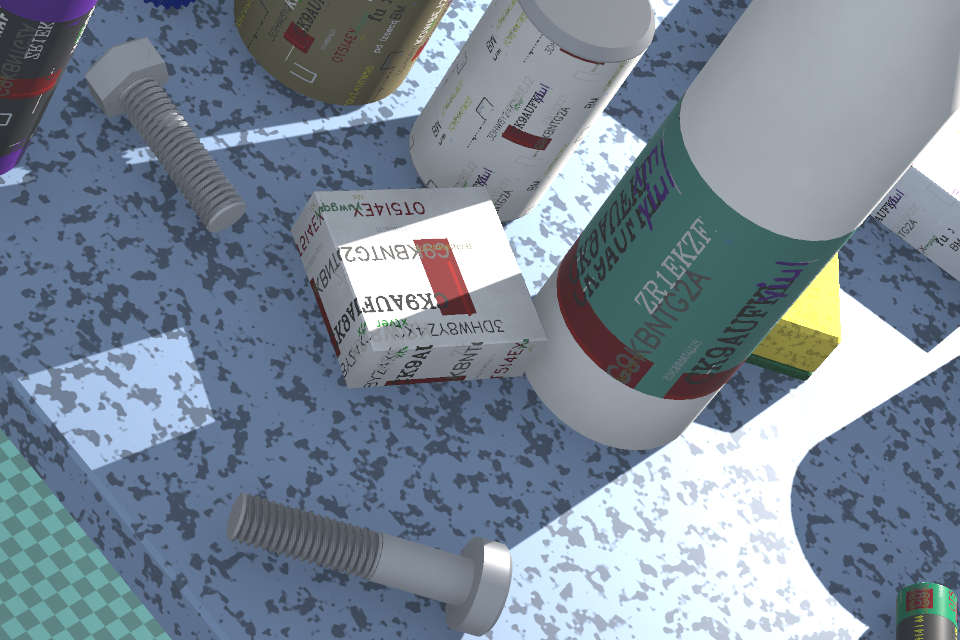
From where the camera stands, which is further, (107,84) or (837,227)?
(107,84)

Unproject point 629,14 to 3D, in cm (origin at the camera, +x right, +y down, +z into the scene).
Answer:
(6.3, -12.9, 121.3)

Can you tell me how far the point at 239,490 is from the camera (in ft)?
3.743

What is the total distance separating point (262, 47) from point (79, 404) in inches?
8.36

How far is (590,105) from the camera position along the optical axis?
122.2 cm

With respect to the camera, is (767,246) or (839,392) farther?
(839,392)

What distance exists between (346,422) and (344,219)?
0.287ft

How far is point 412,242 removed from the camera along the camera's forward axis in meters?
1.216

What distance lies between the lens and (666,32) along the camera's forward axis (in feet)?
4.617

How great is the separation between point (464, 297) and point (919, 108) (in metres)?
0.230

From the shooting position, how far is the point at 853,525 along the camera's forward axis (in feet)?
4.161

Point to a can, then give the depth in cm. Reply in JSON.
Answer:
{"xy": [526, 95], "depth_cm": 121.4}

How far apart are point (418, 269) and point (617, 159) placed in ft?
0.554

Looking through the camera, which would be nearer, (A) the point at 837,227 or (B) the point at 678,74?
(A) the point at 837,227

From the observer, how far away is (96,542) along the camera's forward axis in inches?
44.52

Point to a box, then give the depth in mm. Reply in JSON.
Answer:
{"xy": [417, 285], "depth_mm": 1203}

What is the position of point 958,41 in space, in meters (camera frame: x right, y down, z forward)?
(0.177, -0.103, 1.066)

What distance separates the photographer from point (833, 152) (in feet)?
3.563

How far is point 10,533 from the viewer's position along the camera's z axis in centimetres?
195.6
